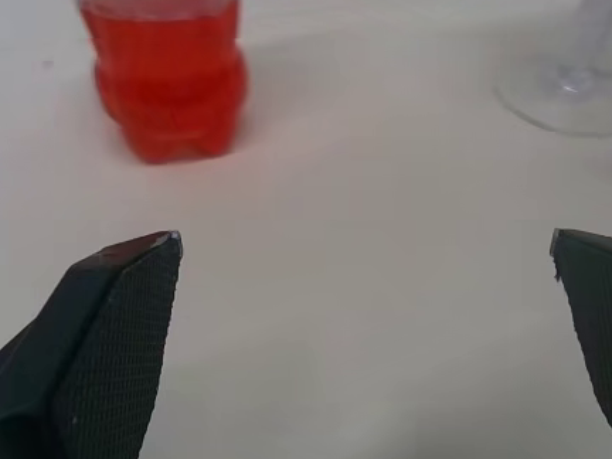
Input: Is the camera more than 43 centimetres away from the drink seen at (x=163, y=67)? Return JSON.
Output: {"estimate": false}
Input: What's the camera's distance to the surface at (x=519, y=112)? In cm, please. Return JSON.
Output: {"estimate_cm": 26.3}
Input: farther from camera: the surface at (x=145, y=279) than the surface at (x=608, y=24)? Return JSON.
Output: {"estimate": false}
